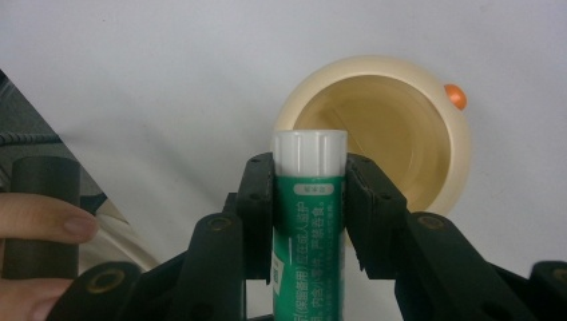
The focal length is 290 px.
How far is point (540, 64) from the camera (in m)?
0.205
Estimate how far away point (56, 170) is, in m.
0.130
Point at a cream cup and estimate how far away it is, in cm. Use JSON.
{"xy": [373, 134], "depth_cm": 23.4}
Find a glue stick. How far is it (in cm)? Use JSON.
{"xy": [308, 221], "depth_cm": 8.9}
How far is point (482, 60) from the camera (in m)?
0.214
